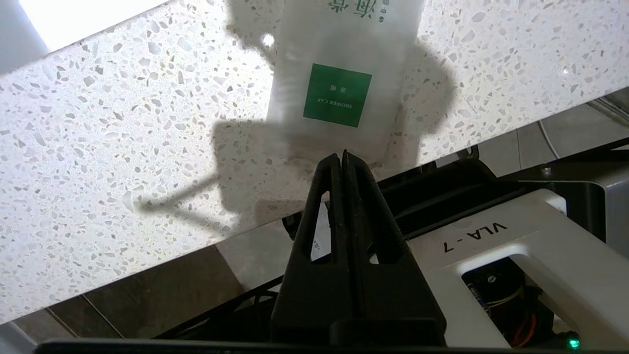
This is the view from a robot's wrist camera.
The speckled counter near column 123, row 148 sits seventeen centimetres from the camera.
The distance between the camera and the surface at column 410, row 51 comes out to fifteen centimetres.
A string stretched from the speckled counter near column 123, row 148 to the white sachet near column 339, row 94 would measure twelve centimetres.
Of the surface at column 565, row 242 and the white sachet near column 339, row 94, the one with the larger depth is the surface at column 565, row 242.
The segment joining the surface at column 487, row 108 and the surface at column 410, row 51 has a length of six centimetres.
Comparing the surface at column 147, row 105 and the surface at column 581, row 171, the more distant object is the surface at column 581, row 171.
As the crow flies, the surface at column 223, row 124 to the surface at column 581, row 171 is thirty-five centimetres.
